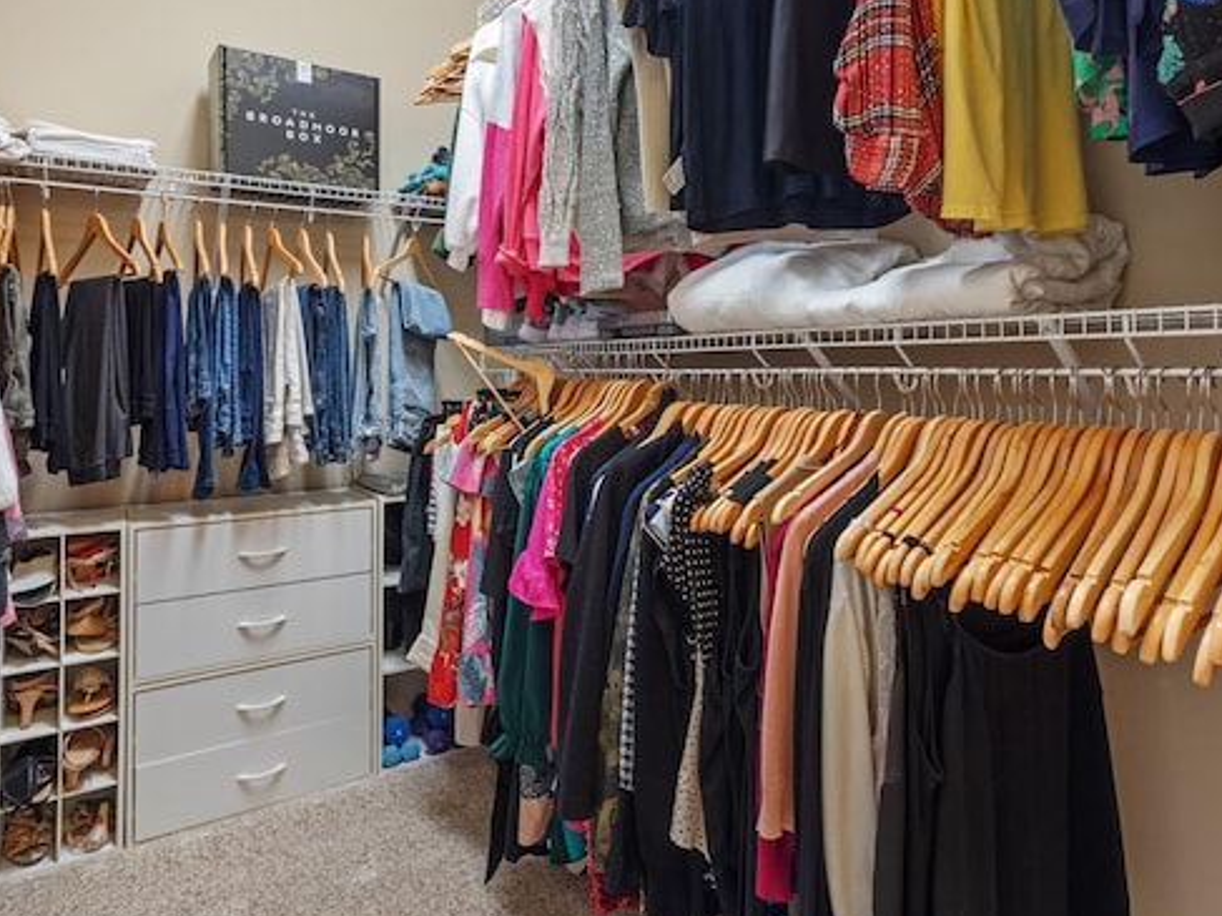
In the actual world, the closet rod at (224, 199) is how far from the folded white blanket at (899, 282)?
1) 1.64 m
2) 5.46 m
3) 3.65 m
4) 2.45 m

1) 1.64 m

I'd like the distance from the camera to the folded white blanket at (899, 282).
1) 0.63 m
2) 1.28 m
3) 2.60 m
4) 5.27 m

2) 1.28 m

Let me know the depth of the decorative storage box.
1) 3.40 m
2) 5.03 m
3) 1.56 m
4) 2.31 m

4) 2.31 m

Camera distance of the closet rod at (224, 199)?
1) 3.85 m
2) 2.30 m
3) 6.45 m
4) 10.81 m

2) 2.30 m

